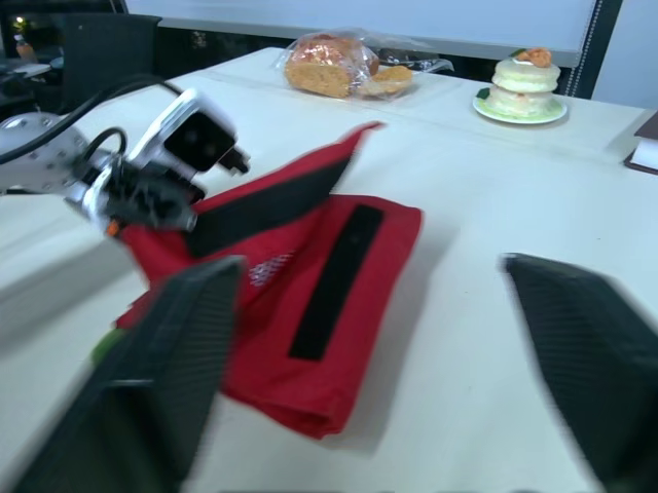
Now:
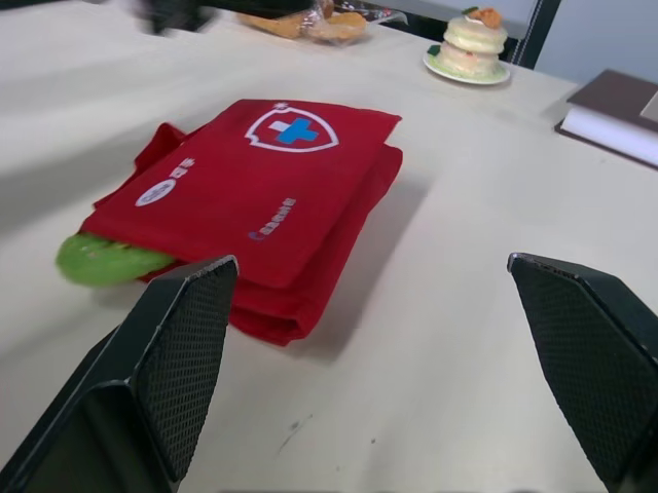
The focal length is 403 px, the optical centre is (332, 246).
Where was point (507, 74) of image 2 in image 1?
[564, 109]
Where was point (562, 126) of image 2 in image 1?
[632, 160]
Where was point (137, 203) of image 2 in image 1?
hidden
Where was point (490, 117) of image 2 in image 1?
[549, 158]
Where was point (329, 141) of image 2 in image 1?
moved
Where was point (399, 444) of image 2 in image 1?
out of view
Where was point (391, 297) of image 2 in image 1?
[457, 366]
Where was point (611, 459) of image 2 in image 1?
on the gripper
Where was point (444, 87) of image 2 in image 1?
[497, 130]
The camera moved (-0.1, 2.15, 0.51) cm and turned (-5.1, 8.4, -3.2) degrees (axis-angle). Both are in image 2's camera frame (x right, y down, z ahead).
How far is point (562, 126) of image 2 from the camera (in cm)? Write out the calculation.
Match in image 1: (632, 160)
Lens distortion: small
Corrected for the turn = (632, 160) rotated by (5.1, -8.4, 3.2) degrees = (558, 146)
Parallax in y = 146 - 126 = 20 px
Pixels from centre = 146 - 246 = -100 px
Depth = (focal length * move down - pixels from centre * move ahead) / parallax = (403 * 2.15 - (-100) * 0.51) / 20 = (866.45 - (-51)) / 20 = 917.45 / 20 = 45.9 cm
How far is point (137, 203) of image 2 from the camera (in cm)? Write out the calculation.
Match in image 1: hidden, so can't triangulate
Estimated depth: about 23.4 cm
